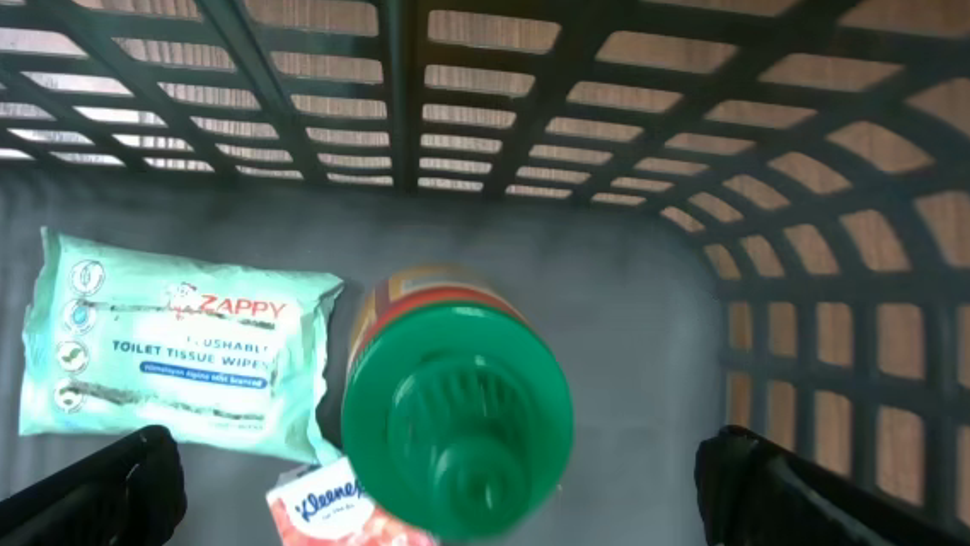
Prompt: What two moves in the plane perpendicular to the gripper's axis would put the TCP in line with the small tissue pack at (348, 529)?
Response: 0.038 metres left, then 0.117 metres down

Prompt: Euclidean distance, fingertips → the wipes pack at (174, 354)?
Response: approximately 0.155 metres

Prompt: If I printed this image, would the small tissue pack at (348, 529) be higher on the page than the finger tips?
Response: no

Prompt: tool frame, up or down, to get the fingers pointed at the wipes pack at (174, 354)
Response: down

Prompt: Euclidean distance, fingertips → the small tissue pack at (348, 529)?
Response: approximately 0.144 metres

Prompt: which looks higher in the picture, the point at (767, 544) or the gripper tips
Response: the gripper tips

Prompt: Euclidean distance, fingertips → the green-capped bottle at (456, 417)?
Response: approximately 0.016 metres

